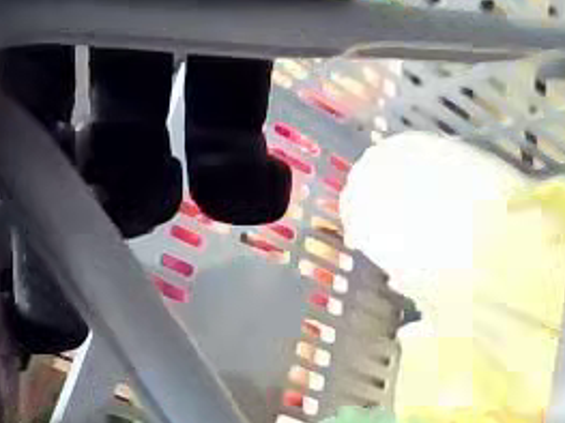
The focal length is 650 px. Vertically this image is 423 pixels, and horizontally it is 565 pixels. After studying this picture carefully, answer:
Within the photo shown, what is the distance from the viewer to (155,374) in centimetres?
8.9

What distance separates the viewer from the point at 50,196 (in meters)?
0.076

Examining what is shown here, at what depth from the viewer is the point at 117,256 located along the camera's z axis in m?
0.082

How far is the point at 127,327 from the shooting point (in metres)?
0.085

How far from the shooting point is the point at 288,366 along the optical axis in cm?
35.6

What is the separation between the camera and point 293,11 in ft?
0.256

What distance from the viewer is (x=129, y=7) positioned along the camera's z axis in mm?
67

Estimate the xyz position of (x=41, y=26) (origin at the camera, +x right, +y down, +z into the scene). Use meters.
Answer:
(-0.025, -0.020, 0.065)

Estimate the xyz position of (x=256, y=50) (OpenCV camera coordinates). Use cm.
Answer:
(-0.3, -2.0, 8.1)

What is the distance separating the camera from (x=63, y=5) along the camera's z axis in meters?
0.063

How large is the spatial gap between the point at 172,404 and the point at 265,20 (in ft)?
0.171

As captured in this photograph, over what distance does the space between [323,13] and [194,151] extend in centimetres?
5.6

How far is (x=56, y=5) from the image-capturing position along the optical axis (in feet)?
0.207

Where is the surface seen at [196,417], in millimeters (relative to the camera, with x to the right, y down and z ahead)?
(-12, 27, 92)
